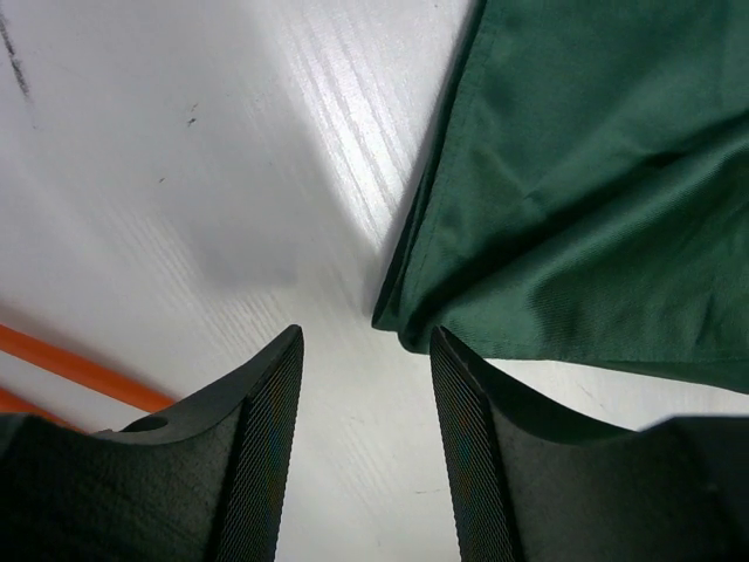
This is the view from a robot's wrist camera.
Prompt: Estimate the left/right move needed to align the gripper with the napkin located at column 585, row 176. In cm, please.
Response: 9 right

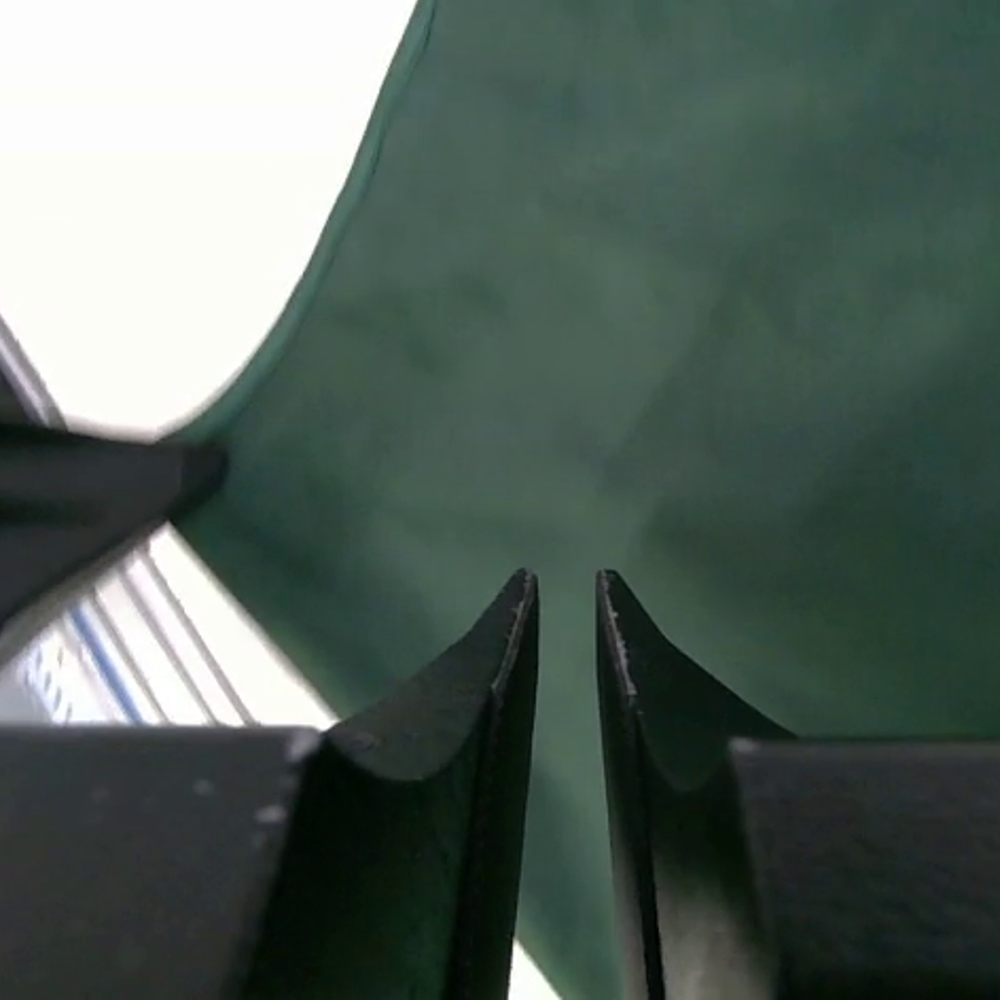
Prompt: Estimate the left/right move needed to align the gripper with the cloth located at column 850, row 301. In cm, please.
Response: 5 right

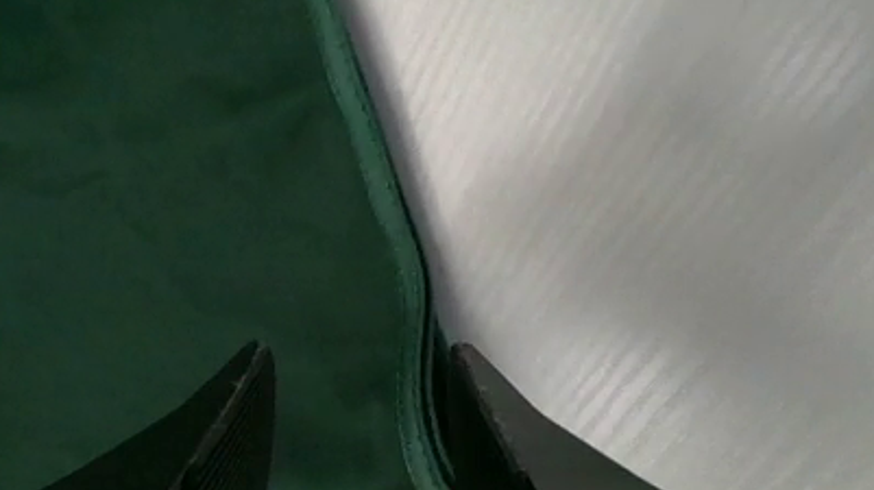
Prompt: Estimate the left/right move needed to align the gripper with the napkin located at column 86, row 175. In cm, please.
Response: 8 left

